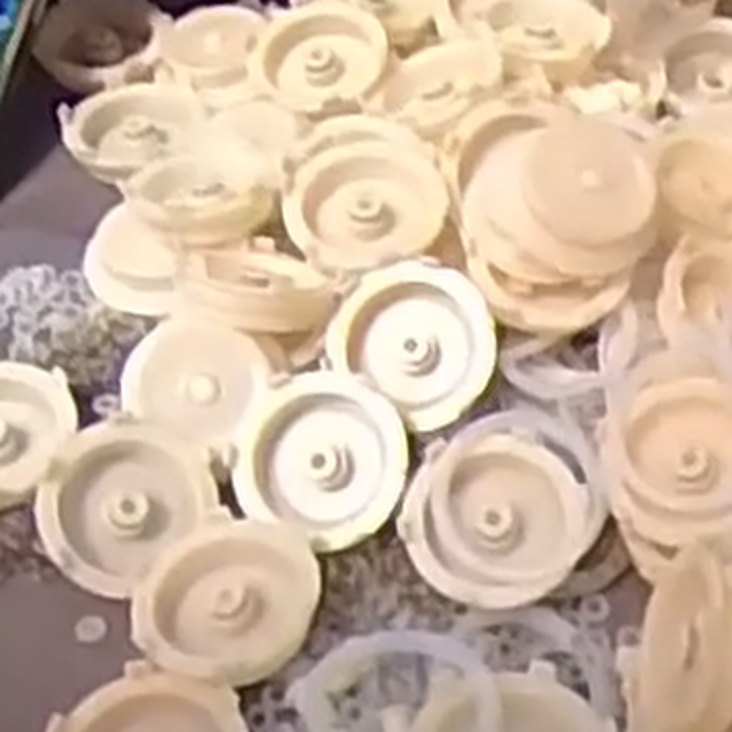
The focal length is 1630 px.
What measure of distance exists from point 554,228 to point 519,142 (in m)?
0.04

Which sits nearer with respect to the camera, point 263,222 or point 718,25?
point 263,222

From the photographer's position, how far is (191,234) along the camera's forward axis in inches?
21.79

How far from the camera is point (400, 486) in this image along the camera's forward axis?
495 mm

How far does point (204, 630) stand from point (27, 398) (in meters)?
0.11

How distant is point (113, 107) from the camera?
0.64 meters

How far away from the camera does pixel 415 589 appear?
0.49m

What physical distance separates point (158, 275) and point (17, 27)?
0.13 meters

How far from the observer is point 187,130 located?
24.44 inches

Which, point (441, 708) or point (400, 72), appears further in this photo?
point (400, 72)

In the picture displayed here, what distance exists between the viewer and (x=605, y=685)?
47.3cm

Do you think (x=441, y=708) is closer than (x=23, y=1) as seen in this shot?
Yes

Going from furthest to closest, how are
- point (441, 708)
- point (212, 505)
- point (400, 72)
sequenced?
point (400, 72) > point (212, 505) > point (441, 708)

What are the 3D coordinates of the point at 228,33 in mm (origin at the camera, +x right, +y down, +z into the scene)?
(-55, -134, 654)

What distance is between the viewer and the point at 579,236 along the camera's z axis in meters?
0.51

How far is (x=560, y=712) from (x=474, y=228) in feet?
0.53

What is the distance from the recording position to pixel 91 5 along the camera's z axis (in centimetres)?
67.4

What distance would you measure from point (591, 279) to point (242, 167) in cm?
13.5

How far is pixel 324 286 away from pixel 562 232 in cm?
8.0

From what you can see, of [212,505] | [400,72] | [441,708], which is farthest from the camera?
[400,72]

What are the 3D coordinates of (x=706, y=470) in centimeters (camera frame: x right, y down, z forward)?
(10.2, 3.1, 48.7)

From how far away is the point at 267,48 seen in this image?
25.29 inches

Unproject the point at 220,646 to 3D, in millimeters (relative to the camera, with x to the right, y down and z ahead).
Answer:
(-42, 81, 480)
